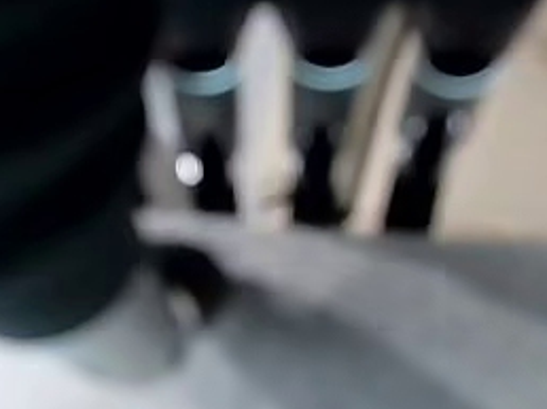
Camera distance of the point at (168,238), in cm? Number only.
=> 11.8
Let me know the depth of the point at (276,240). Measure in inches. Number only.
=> 4.6
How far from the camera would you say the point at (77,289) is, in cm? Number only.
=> 6.9
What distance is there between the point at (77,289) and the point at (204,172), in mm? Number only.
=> 65
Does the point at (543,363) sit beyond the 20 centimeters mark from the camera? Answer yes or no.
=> No.
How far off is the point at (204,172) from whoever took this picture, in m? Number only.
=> 0.132
